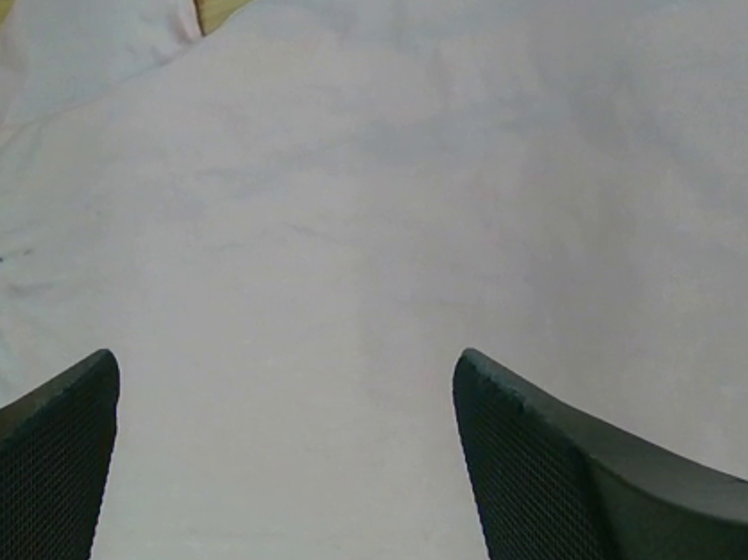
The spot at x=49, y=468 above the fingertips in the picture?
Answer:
no
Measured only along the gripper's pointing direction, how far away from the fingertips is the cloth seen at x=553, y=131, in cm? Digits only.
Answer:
19.8
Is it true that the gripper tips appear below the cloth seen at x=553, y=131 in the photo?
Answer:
yes
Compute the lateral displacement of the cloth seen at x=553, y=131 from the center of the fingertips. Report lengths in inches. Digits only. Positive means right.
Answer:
5.2
